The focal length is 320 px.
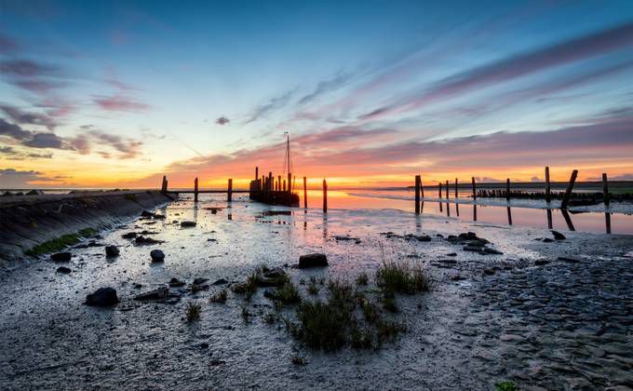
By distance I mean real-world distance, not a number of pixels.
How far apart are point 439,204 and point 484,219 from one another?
19.3 m

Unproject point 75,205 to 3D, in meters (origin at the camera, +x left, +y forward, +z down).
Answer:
(12.94, 17.17, 0.53)

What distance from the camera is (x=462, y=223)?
21.0 meters

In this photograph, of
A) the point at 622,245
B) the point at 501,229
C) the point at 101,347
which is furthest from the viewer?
the point at 501,229

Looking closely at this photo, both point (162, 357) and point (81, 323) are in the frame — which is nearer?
point (162, 357)

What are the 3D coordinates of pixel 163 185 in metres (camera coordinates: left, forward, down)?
(27.08, 56.47, -1.73)

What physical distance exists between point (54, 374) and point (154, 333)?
51.7 inches

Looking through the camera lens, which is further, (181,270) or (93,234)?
(93,234)

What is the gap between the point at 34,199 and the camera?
14.7 m

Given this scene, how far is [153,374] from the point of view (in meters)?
3.84

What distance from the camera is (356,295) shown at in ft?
21.5

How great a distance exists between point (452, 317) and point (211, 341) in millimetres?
4003

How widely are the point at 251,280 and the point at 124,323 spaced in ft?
8.79

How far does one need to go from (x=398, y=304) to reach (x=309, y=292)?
1951 millimetres

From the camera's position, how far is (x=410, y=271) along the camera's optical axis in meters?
8.38

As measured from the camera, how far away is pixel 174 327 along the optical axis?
17.1 feet

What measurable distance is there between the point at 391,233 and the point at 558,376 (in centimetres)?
1305

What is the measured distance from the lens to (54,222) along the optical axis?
1332cm

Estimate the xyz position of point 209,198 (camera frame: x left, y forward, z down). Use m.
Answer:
(22.13, 66.31, 0.68)

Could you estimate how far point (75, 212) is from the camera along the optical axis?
53.4ft

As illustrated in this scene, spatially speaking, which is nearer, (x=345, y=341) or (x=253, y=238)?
(x=345, y=341)

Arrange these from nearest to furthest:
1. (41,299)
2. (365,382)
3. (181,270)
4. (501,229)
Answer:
(365,382), (41,299), (181,270), (501,229)

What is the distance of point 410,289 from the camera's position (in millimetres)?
7023
